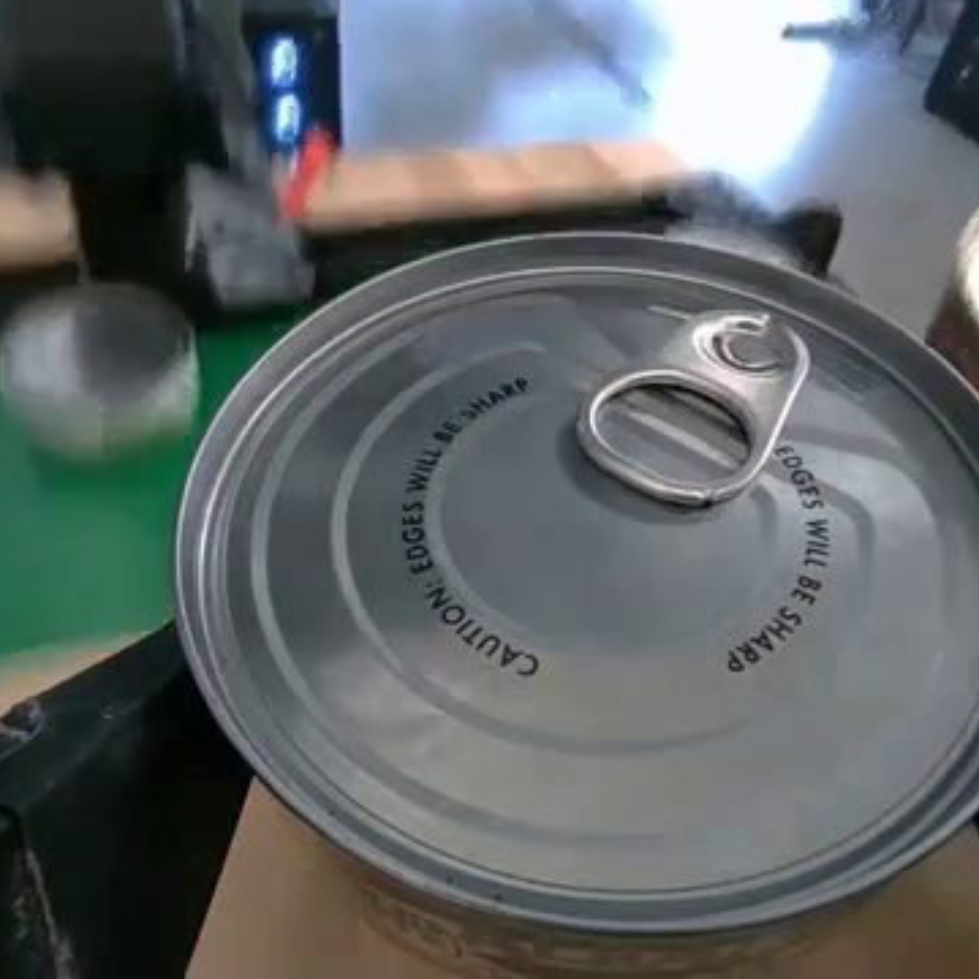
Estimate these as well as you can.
Operator: How far would my fingertips travel in a straight line to get to the can located at 621,586? Give it in metres. Number only.
Robot: 0.029
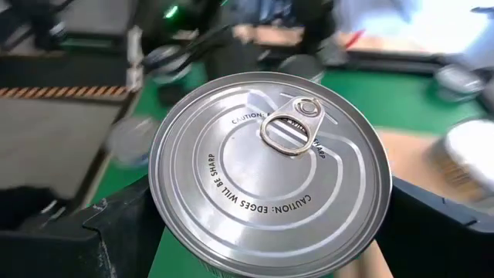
Operator: How far would my fingertips travel in a straight line to get to the tuna can located at 270,173? Give it in metres. Number only.
Robot: 0.026
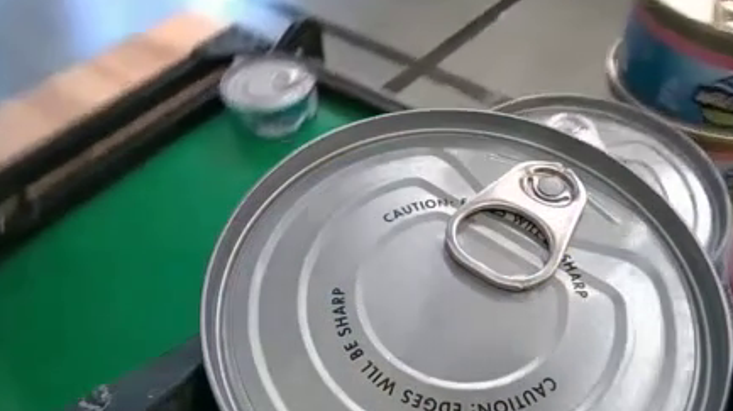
Operator: How far would my fingertips travel in a straight line to get to the silver-topped tin located at 610,126? Give it in metres. Number only.
Robot: 0.131
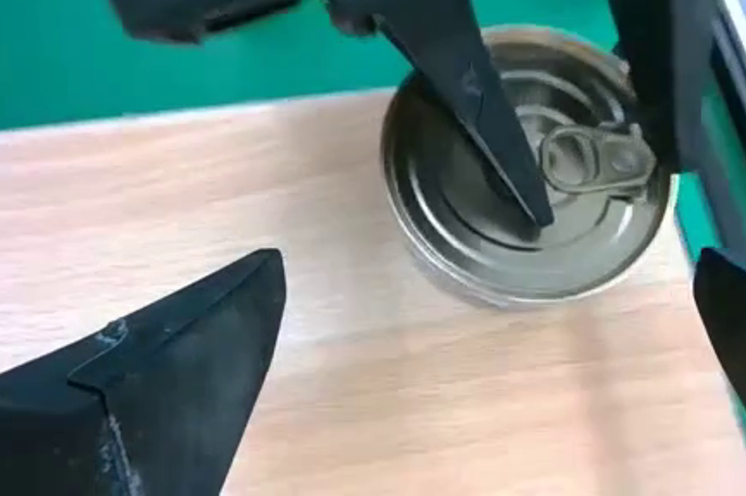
Operator: How far would my fingertips travel in a straight line to get to the silver can located at 512,264? Give it in metres. Number only.
Robot: 0.050
